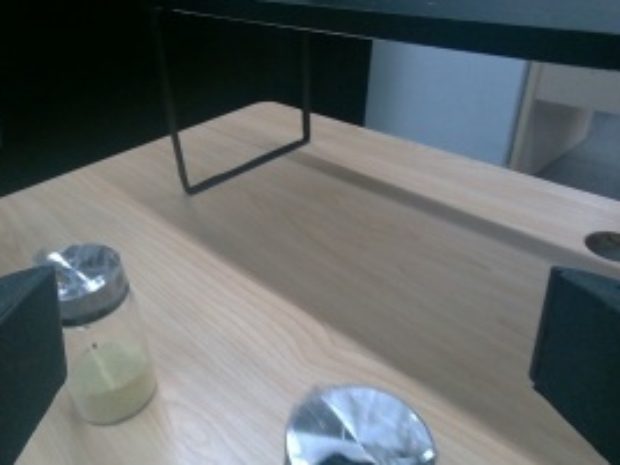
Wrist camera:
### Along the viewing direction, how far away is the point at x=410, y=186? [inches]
The z-distance from the camera to the point at x=410, y=186 is 24.2 in.

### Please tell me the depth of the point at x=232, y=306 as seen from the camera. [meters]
Measured from the camera, the point at x=232, y=306 is 0.439 m away.

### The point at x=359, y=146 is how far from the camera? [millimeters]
The point at x=359, y=146 lies at roughly 725 mm from the camera.

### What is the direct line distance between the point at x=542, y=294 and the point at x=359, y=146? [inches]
In the real scene, the point at x=542, y=294 and the point at x=359, y=146 are separated by 14.2 in, point to point.

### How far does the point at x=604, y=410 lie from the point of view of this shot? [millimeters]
The depth of the point at x=604, y=410 is 83 mm.

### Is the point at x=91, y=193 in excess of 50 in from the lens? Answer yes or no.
No.

